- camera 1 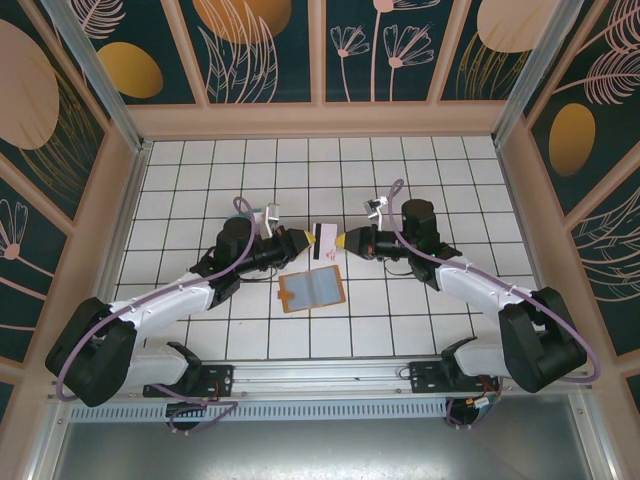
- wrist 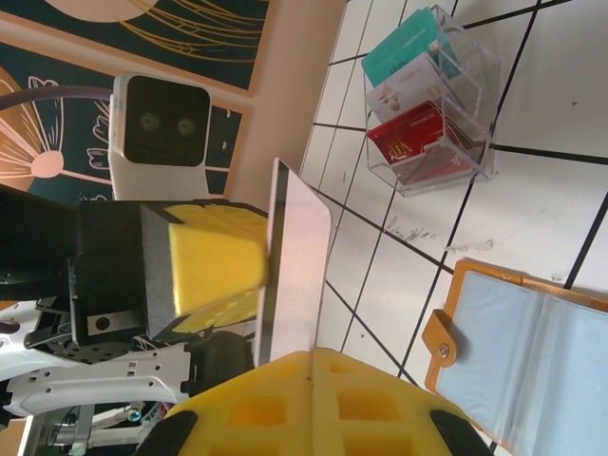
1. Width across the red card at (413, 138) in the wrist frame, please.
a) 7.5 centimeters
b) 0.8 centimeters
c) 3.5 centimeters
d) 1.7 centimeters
c) 3.5 centimeters
